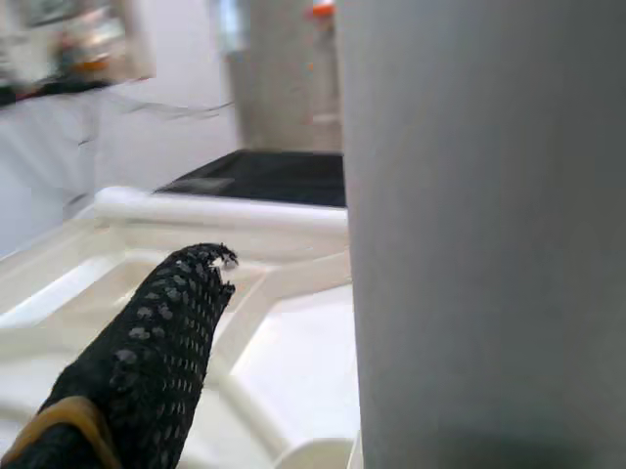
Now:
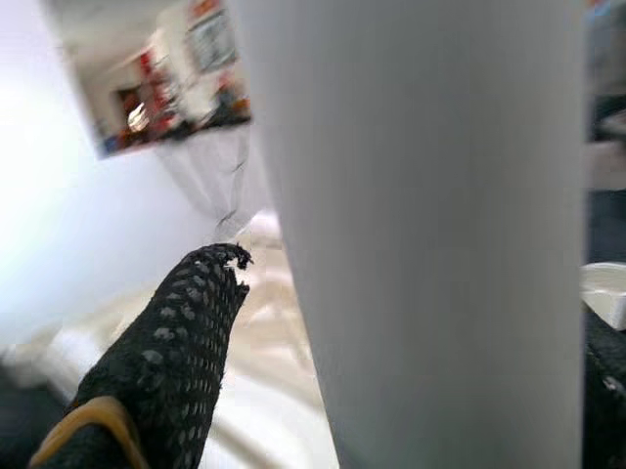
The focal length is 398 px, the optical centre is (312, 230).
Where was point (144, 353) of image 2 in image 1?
on the gripper
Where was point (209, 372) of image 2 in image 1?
on the gripper
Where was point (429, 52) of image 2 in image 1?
out of view
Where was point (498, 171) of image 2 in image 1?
out of view
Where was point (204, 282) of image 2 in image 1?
on the gripper
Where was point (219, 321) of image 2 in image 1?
on the gripper
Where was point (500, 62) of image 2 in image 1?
out of view
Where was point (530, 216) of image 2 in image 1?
out of view
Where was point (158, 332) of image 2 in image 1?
on the gripper
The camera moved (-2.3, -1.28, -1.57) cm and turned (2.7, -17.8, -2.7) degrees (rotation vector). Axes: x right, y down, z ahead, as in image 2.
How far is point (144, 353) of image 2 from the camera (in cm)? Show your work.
Same point in image 1: it moves with the camera, so can't triangulate
Estimated depth ~ 6.0 cm
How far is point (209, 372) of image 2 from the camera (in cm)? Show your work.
Same point in image 1: it moves with the camera, so can't triangulate
Estimated depth ~ 6.7 cm
